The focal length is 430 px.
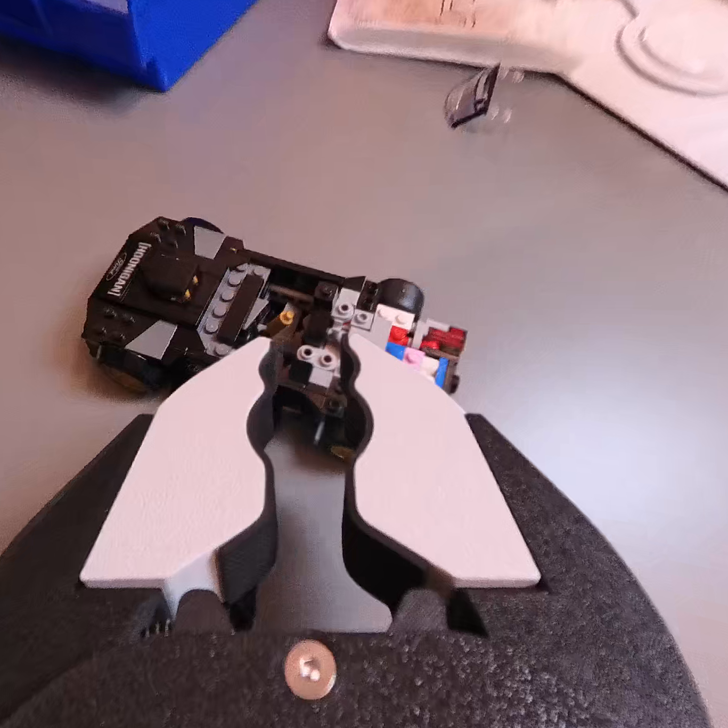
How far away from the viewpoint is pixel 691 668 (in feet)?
0.549

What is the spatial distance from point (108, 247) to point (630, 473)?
0.263 meters

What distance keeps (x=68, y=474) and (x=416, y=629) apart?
16.2 cm

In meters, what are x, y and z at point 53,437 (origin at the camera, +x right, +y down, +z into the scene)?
(-0.131, 0.031, 0.163)

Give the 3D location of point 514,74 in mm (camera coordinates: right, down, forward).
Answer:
(89, -179, 282)

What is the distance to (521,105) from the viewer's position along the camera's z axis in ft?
0.958

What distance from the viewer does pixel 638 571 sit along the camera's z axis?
0.587 feet

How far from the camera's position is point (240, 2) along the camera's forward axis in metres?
0.286

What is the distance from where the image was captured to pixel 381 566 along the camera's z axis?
0.233 ft

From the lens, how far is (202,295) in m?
0.165

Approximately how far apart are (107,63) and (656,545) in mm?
379

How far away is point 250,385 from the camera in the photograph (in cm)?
10.1

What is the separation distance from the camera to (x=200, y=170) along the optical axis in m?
0.234

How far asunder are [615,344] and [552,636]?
193 millimetres

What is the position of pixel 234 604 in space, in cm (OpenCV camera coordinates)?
(-4.8, 8.7, 14.9)

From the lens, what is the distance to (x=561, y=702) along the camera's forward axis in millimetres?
50

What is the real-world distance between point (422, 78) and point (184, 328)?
0.243 metres

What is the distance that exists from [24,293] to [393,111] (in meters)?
0.235
